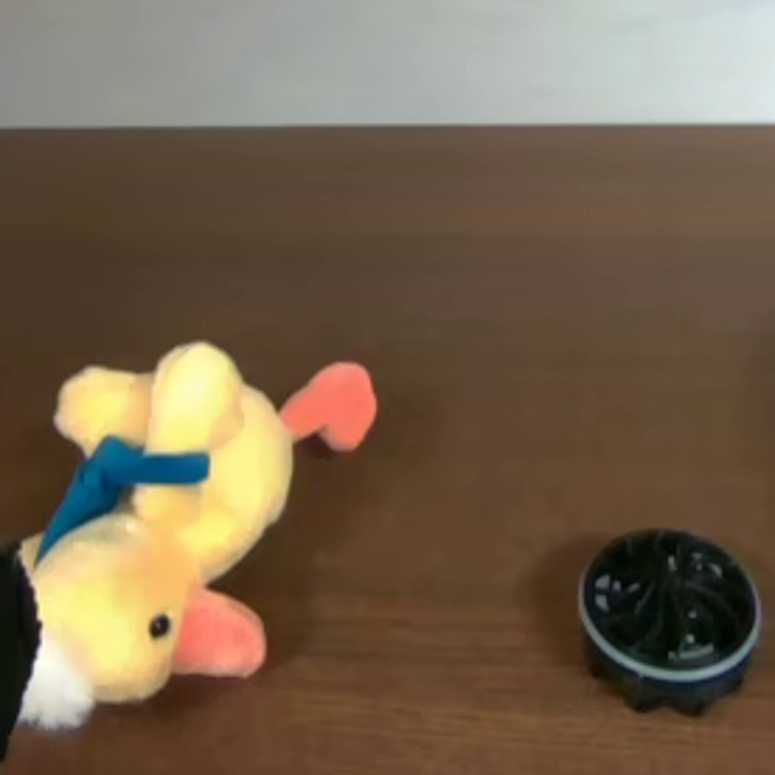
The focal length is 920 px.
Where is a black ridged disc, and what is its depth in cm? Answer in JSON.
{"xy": [672, 613], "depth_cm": 26.2}
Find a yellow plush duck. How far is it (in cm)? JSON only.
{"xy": [155, 523], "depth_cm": 26.8}
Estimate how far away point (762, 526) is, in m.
0.317
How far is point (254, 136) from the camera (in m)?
0.637
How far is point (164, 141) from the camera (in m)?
0.641
